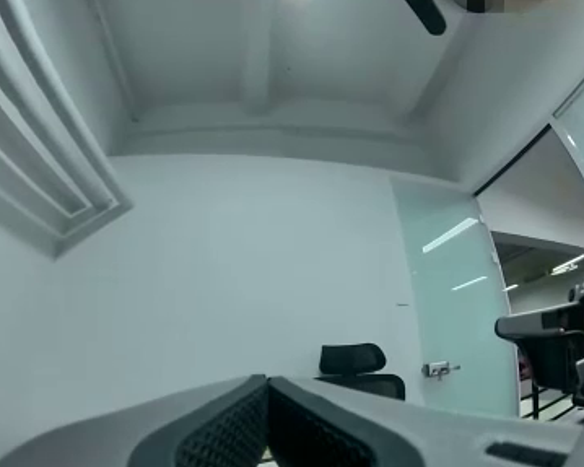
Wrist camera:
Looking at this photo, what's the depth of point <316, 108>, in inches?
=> 95.3 in
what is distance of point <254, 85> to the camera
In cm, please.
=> 204.8 cm
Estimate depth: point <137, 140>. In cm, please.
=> 198.4 cm
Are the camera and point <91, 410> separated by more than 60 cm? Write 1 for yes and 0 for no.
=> 1
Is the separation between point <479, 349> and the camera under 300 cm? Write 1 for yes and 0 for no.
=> 1
